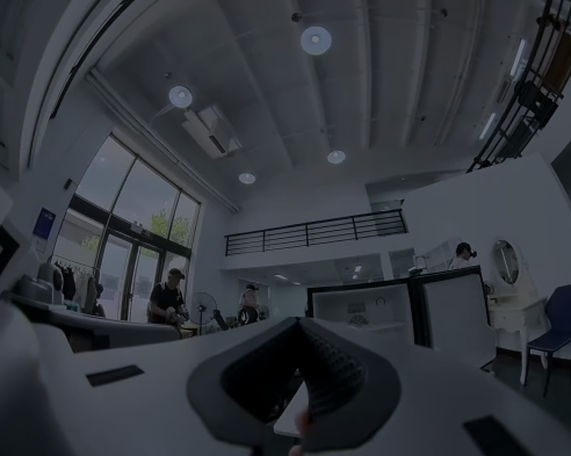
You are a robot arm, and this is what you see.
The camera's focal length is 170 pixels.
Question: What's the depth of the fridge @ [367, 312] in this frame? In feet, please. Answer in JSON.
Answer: {"value_ft": 2.4}

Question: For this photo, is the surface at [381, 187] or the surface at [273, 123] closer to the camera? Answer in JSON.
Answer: {"value": "surface at [273, 123]"}

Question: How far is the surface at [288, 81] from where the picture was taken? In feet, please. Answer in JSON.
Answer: {"value_ft": 11.9}

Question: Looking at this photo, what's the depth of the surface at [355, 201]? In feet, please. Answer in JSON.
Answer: {"value_ft": 16.7}

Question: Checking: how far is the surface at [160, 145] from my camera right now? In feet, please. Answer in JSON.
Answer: {"value_ft": 11.9}

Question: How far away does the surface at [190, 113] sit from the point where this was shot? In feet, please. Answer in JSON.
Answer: {"value_ft": 11.6}

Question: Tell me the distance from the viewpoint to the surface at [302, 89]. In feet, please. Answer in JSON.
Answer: {"value_ft": 12.5}

